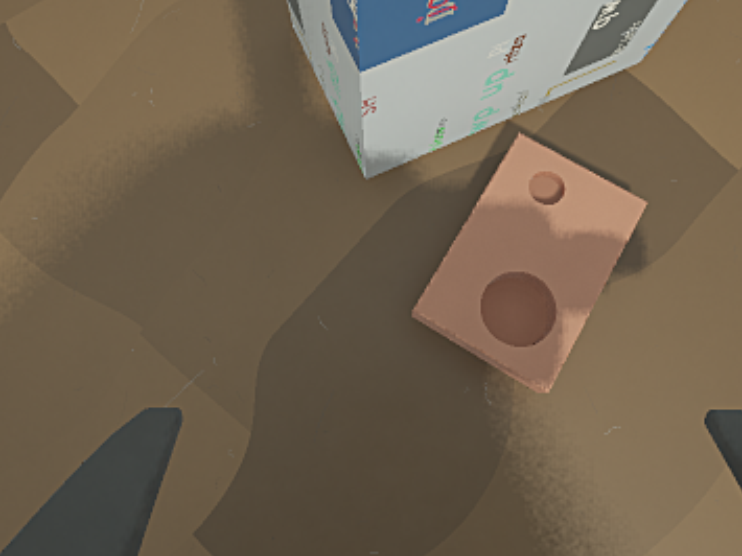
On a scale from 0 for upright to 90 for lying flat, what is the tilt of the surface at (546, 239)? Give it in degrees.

90 degrees

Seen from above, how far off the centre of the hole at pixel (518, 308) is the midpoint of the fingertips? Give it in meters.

0.042 m

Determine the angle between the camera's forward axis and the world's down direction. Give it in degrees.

11 degrees

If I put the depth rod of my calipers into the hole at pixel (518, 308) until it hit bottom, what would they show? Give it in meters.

0.011 m

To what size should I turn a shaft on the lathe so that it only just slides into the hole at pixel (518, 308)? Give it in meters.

0.023 m

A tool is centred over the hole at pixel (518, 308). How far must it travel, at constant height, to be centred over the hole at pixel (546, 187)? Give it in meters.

0.040 m

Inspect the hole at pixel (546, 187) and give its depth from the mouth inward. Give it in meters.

0.005 m

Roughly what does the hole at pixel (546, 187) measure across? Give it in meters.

0.011 m

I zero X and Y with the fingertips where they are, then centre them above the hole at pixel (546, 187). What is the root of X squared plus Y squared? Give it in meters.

0.080 m

